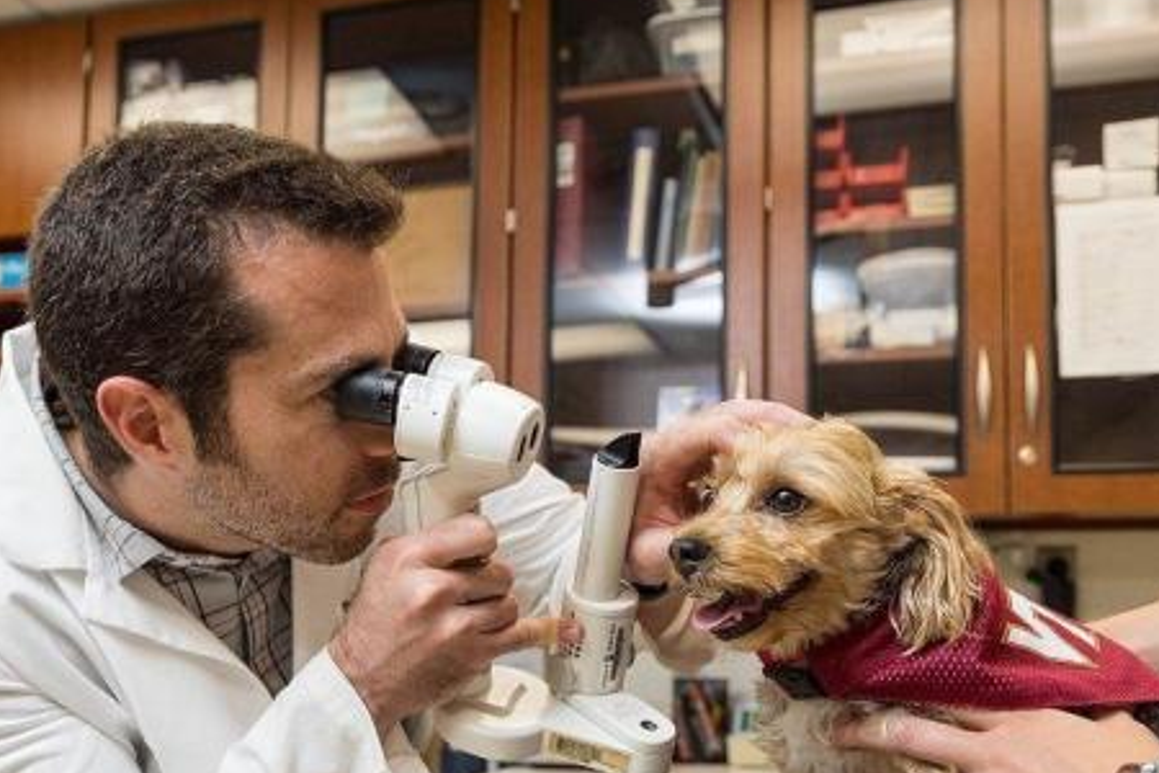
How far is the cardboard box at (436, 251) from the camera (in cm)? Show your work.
Edge pixels: (430, 186), (430, 319)
Real size: about 29.2 cm
Size in pixels = 319 - 186 = 133 px
Focal length: about 1080 px
Depth = focal length * real size / size in pixels = 1080 * 29.2 / 133 = 237.1 cm
